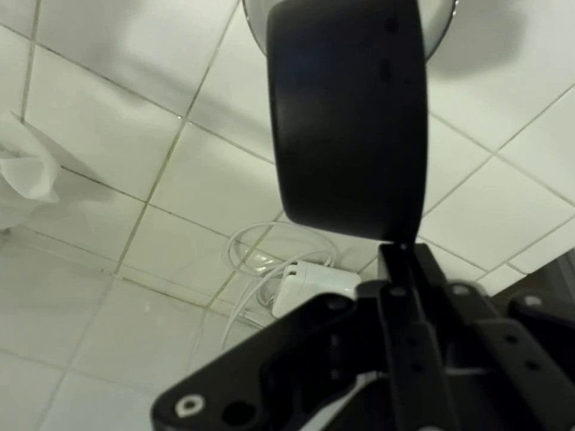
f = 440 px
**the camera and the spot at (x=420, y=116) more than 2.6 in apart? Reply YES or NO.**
YES

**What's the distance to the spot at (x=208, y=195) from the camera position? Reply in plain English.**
From where the picture was taken, the spot at (x=208, y=195) is about 441 mm away.

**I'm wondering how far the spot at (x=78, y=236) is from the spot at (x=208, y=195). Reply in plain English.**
The segment joining the spot at (x=208, y=195) and the spot at (x=78, y=236) has a length of 178 mm.

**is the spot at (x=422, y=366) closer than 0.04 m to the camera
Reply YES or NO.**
NO

